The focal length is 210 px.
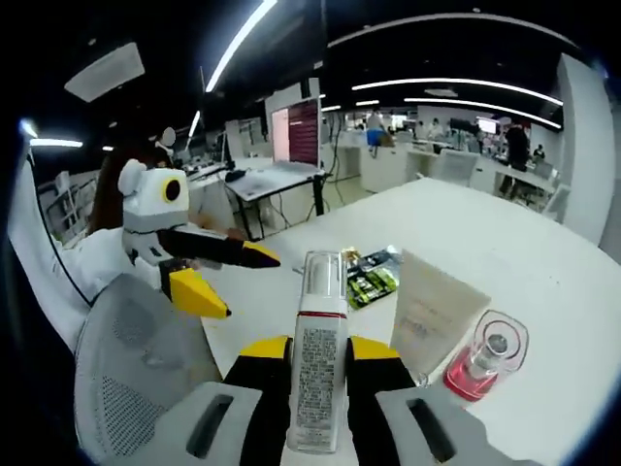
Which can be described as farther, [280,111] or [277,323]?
[280,111]

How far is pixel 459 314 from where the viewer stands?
90 mm

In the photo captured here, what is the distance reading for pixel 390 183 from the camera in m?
2.67

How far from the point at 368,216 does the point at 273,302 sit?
0.40 meters

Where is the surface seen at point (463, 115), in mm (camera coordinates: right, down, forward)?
(3536, -3239, 3517)

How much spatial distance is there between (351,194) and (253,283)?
2.85 meters

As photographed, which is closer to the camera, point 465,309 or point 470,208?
point 465,309

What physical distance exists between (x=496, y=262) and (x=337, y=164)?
3689 mm

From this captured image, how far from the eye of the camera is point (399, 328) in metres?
0.13

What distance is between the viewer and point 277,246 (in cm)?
51.3

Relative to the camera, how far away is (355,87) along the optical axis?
409.6cm

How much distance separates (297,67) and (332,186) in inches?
127.59

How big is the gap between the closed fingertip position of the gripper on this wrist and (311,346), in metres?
0.03

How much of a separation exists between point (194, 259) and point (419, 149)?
9.273 feet

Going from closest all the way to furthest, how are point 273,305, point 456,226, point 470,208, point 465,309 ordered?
point 465,309 → point 273,305 → point 456,226 → point 470,208

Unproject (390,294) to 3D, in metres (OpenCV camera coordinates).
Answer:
(0.116, 0.088, 0.333)

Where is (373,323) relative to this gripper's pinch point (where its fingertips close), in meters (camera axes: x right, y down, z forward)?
(0.064, 0.066, 0.158)

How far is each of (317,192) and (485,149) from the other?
321.5cm

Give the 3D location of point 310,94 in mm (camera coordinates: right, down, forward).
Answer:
(-49, -546, 610)

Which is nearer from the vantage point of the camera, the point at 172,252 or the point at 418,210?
the point at 172,252

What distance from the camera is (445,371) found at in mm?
101

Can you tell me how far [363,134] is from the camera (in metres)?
2.84

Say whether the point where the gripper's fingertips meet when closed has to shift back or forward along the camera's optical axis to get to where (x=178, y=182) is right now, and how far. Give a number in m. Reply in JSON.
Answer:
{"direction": "forward", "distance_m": 0.041}

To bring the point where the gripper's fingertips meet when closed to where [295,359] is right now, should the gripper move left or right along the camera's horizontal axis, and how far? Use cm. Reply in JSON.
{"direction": "left", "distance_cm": 2.6}

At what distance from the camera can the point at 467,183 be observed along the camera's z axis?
1.55 metres

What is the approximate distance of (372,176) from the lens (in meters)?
2.89

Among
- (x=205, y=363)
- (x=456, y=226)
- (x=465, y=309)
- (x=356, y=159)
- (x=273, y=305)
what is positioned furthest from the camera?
(x=356, y=159)
